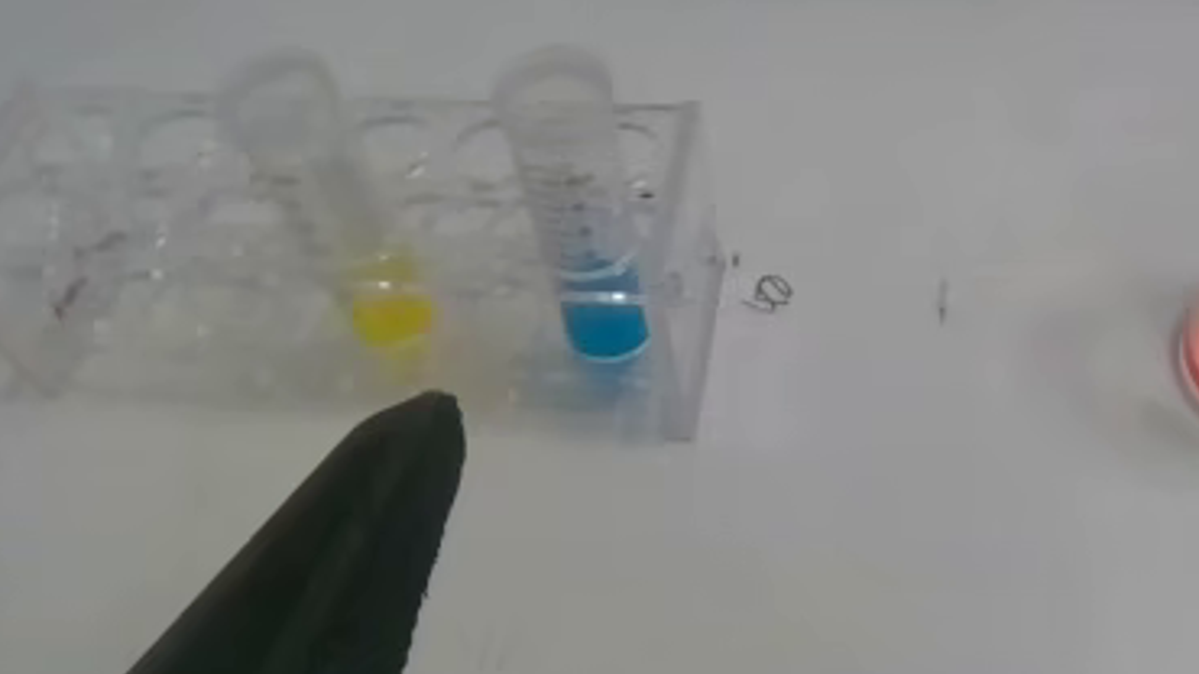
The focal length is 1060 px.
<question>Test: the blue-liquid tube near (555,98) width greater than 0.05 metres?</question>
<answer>nope</answer>
